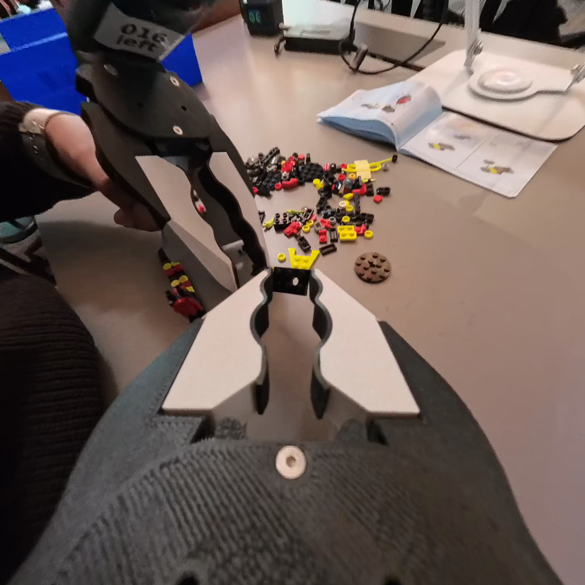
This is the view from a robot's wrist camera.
Question: Is the gap between the camera and the blue box seen at (31, 57) smaller than 20 cm? (Y/N)
Answer: N

Question: Is the gap between the camera and the open instruction booklet seen at (427, 132) smaller than 73 cm? (Y/N)
Answer: Y

Question: Is the gap between the camera and the small black assembly seen at (290, 281) smaller than 6.2 cm? (Y/N)
Answer: N

Question: Is the gap between the camera and the spot at pixel (439, 244) smaller than 9.6 cm? (Y/N)
Answer: N

Question: Is the gap between the camera and the spot at pixel (19, 469) smaller than 8.8 cm? (Y/N)
Answer: N

